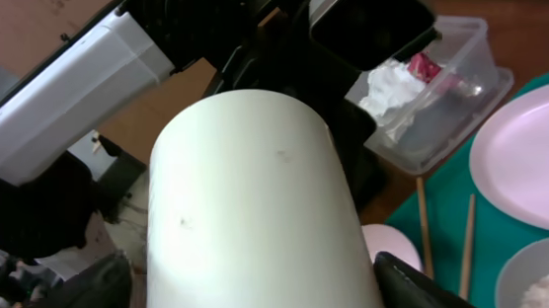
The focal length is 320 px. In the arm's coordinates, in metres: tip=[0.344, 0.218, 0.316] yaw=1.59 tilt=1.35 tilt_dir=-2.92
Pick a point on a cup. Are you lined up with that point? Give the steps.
Cup: at (253, 220)
Going straight down, the gripper lands at: (249, 268)
Offset right in the image ≈ 0.016 m
Offset up in the image ≈ 0.001 m
Image right, in the arm's axes = (cos(yaw), sin(yaw)) = (cos(1.59), sin(1.59)) = (-0.019, 1.000)
Image up, in the arm's axes = (-sin(yaw), cos(yaw)) = (-1.000, -0.019)
Move = offset right * image right + offset up * image up = 0.016 * (-0.019, 1.000) + 0.001 * (-1.000, -0.019) = (-0.001, 0.016) m
Target = tip + move = (0.344, 0.218) + (-0.001, 0.016) = (0.343, 0.234) m
Length of the move = sqrt((-0.001)^2 + 0.016^2) = 0.016 m
Lined up (within 0.02 m)? 0.016 < 0.02, so yes
